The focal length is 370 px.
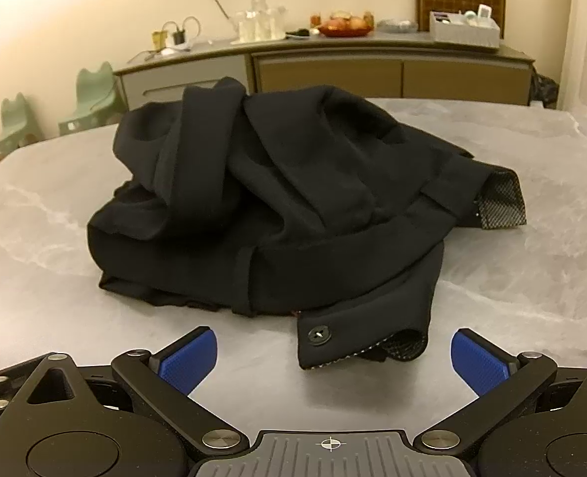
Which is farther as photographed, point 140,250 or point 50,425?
point 140,250

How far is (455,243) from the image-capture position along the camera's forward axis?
0.283 meters

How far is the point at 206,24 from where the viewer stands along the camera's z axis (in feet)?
5.317

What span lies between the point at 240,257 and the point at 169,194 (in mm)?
64

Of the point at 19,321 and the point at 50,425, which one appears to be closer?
the point at 50,425

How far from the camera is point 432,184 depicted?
0.282 m

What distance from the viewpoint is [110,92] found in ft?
5.744

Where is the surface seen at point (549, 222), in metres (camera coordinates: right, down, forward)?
(0.238, -0.018, 0.292)

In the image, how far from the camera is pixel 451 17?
1229 millimetres

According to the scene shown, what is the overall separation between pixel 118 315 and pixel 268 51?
1.379 metres

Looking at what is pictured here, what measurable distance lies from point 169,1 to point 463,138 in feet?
5.793

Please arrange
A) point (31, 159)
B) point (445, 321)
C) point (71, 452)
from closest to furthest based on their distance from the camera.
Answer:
point (71, 452) < point (445, 321) < point (31, 159)

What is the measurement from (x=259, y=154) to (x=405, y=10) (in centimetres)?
168.4

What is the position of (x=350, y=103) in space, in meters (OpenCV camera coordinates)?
(0.046, -0.116, 0.304)

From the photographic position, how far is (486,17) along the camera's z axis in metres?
1.202

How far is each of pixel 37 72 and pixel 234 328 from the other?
8.220 feet

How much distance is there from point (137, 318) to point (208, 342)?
0.534ft

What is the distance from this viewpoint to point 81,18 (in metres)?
1.602

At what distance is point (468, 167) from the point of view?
28.1 cm

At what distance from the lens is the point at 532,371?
2.93 inches

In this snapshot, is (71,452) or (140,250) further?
(140,250)

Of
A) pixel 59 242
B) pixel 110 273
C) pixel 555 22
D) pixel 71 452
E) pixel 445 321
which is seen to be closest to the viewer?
pixel 71 452

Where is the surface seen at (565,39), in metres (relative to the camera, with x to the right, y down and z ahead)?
(1.383, -1.088, 1.376)
